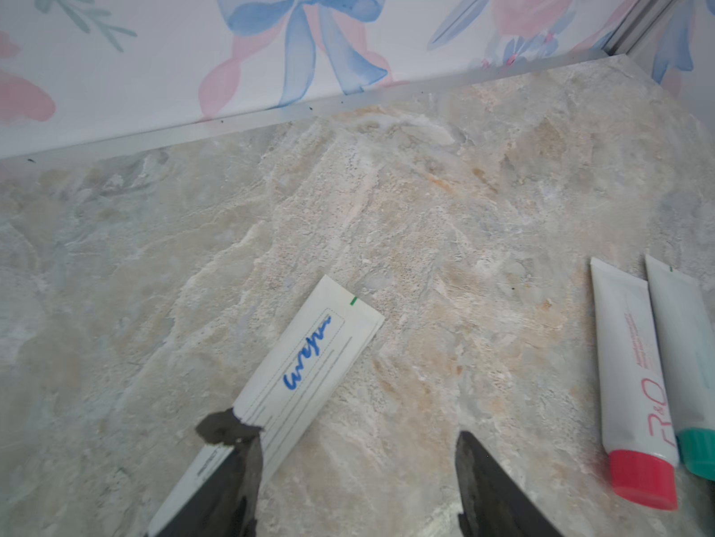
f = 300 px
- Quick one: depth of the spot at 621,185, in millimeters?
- 294mm
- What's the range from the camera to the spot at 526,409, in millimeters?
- 186mm
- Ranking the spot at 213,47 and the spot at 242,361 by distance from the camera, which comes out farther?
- The spot at 213,47
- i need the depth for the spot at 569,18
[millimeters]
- 383mm
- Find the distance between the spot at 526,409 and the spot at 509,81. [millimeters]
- 330mm
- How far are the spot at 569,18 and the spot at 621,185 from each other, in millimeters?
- 242mm
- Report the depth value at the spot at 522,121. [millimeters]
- 312mm
